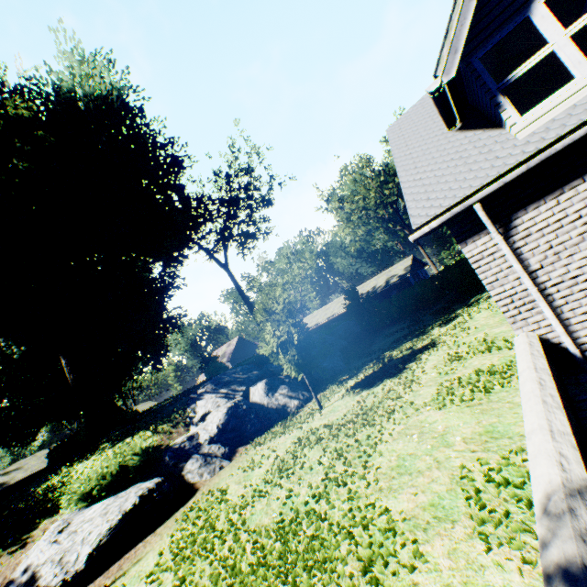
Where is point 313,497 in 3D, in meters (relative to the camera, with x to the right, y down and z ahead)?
(0.37, 3.79, 5.45)

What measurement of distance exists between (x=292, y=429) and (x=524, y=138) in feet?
32.8

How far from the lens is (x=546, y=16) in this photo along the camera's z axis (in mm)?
4637

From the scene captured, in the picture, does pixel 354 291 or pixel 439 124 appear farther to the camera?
pixel 354 291

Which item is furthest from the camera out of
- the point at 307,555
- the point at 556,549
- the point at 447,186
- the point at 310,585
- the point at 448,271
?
the point at 448,271

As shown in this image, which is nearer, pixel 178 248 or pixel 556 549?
pixel 556 549

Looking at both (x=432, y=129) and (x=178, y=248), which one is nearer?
(x=432, y=129)

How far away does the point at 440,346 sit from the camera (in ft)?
36.2

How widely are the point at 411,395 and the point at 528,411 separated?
200 inches

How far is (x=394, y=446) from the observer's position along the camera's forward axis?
5.70 metres

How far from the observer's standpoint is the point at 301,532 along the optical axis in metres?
4.68

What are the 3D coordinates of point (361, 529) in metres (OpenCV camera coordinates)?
(0.94, 3.24, 4.03)

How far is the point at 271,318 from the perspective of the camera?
1143 centimetres

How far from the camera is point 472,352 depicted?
8.02m

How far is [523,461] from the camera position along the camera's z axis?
360 centimetres

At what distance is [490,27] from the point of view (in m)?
5.04

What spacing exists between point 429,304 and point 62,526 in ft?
87.9

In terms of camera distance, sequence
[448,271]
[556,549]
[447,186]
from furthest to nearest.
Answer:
[448,271] > [447,186] > [556,549]

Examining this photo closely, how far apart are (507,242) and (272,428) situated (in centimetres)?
1062

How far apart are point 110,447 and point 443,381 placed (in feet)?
46.9

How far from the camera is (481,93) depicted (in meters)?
5.50

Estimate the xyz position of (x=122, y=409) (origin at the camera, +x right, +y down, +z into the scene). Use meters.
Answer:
(-14.37, 9.75, 24.66)

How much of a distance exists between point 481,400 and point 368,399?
427 cm
